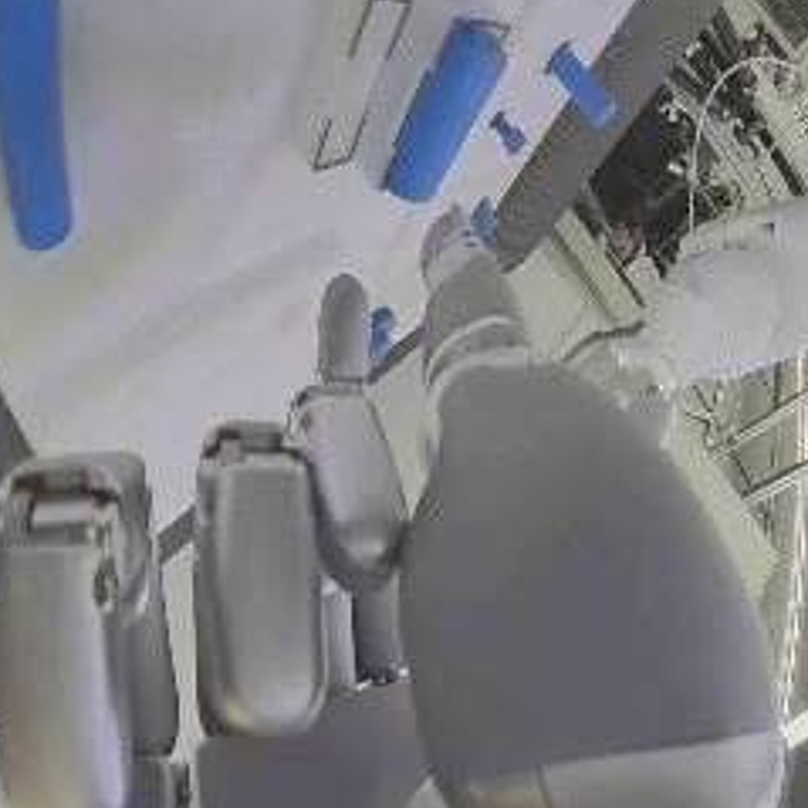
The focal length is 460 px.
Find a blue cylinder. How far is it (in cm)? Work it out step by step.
Position in the image: (458, 89)
Edge pixels: (396, 195), (489, 30)
Size in pixels = sqrt((489 - 396)**2 + (195 - 30)**2) = 189 px
Real size ~ 6.6 cm
Depth = focal length * real size / size in pixels = 460 * 6.6 / 189 = 16.1 cm
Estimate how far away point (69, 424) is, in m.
0.15
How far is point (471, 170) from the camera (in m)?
0.28
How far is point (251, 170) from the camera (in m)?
0.14
